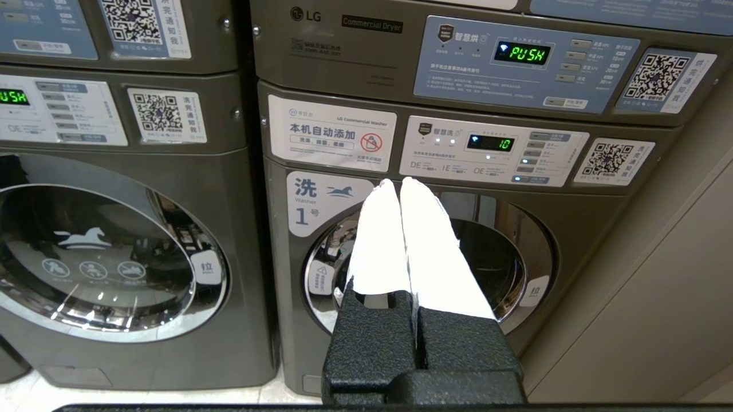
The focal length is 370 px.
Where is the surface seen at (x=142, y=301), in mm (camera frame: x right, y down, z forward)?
(-517, 219, 850)

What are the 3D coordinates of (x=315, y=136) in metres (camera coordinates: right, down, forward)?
(-0.080, -0.107, 0.570)

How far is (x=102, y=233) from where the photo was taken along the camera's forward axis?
71.8 centimetres

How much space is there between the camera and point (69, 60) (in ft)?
1.62

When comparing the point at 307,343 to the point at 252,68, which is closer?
the point at 252,68

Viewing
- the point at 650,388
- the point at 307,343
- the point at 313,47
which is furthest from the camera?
the point at 650,388

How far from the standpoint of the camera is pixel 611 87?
0.51 meters

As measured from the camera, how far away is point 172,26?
0.48 m

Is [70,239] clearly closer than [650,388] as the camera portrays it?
Yes

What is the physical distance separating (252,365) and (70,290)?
0.49m

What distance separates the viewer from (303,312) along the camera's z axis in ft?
2.84

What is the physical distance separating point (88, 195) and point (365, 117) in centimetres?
51.5

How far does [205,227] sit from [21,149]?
0.30 metres

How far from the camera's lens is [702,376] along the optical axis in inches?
41.69

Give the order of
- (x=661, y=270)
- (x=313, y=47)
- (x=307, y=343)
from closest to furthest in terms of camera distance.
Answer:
(x=313, y=47)
(x=661, y=270)
(x=307, y=343)

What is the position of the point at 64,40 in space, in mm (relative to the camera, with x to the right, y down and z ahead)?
(-393, -215, 479)

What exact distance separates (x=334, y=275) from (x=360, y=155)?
11.55 inches

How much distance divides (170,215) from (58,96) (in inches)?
9.85

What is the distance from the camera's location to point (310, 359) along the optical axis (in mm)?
1004

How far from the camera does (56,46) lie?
48.2cm

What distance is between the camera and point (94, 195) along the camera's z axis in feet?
2.15

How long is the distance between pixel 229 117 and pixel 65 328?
0.71 metres

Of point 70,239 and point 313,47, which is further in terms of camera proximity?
point 70,239
